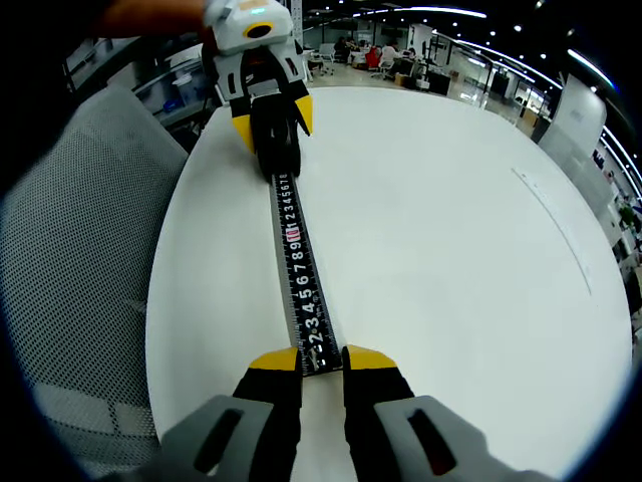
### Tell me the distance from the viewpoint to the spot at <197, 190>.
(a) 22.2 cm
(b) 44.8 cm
(a)

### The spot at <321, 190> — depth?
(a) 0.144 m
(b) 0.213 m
(b)

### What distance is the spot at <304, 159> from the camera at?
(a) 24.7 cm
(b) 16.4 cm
(a)

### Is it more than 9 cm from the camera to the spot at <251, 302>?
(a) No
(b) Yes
(b)

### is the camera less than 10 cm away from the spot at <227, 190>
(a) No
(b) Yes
(a)

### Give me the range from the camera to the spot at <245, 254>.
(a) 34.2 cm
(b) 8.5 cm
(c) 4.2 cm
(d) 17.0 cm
(d)

